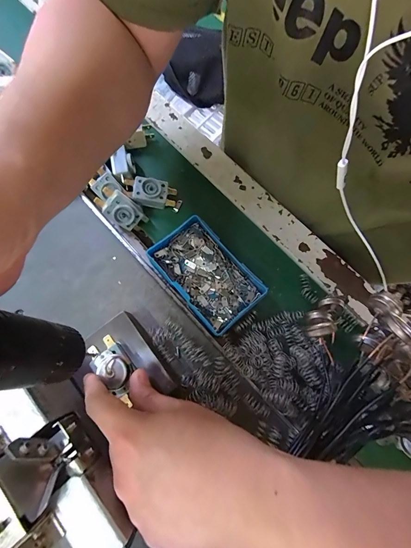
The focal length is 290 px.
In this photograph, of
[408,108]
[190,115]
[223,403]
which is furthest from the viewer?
[190,115]

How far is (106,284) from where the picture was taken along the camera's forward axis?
0.285m

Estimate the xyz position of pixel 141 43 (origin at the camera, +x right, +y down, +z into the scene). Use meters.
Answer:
(-0.052, -0.188, 0.234)

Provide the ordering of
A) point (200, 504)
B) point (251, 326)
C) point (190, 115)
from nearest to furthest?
point (200, 504) → point (251, 326) → point (190, 115)

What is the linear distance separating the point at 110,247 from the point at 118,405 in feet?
0.525

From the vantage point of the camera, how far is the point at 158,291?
28.6 cm

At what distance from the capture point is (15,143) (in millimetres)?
120

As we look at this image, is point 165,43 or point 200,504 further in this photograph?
point 165,43

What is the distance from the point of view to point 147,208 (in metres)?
0.340

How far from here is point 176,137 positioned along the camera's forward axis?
0.360 m

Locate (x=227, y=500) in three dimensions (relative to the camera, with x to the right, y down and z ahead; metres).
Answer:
(0.010, 0.107, 0.135)

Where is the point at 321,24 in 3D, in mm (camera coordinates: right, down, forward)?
(77, -165, 190)

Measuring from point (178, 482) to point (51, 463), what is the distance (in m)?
0.091

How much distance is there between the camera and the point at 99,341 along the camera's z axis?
0.249 m

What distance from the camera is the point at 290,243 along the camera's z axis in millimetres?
322

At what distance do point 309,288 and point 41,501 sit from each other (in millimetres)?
276

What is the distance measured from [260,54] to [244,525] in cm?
31.9

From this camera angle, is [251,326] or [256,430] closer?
[256,430]

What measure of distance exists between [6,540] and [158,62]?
34.7cm

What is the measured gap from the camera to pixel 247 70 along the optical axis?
255mm

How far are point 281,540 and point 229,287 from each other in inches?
8.12

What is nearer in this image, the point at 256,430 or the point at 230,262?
the point at 256,430

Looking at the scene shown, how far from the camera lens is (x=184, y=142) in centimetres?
35.7
